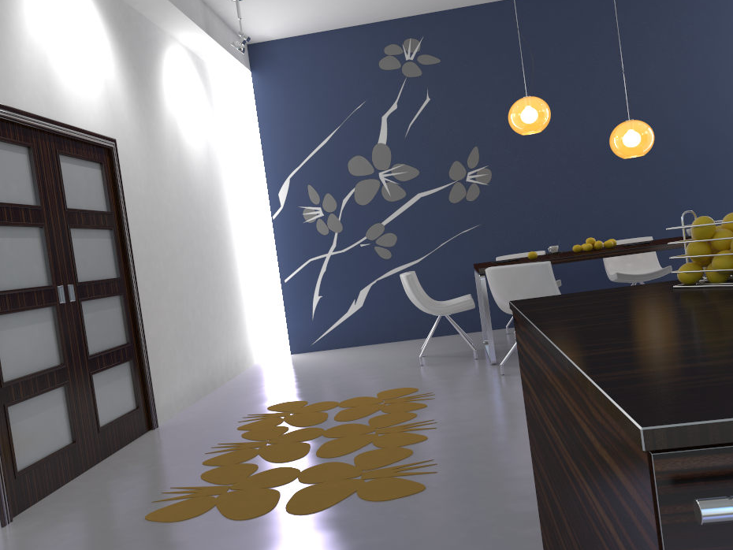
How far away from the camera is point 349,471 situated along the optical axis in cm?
335

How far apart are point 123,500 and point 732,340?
315 cm

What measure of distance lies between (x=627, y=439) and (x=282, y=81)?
7541 mm

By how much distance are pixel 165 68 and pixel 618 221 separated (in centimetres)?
478

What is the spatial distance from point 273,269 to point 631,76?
4461 millimetres

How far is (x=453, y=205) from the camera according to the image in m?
7.61

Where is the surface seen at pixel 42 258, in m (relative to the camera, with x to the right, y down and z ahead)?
(-1.81, -0.09, 3.93)

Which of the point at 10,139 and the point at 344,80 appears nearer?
the point at 10,139

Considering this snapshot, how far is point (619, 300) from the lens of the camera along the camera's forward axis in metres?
1.53

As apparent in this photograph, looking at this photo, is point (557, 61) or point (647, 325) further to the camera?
point (557, 61)

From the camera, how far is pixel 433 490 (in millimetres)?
2948

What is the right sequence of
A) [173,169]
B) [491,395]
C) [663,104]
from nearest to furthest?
1. [491,395]
2. [173,169]
3. [663,104]

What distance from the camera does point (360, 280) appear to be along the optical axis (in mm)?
7769

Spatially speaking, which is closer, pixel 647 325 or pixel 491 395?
pixel 647 325

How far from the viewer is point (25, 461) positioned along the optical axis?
3.54 meters

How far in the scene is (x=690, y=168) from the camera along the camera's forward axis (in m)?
7.31

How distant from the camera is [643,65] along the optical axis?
7.32 m

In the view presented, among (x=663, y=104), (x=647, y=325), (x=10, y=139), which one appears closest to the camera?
(x=647, y=325)

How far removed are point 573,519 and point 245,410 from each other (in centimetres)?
423

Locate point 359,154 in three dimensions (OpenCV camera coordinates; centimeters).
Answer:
(-7, -132, 770)

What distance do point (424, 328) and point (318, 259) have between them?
141 cm

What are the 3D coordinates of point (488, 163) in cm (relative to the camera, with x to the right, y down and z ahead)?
(132, -121, 755)

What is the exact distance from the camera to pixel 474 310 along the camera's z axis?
7.64m
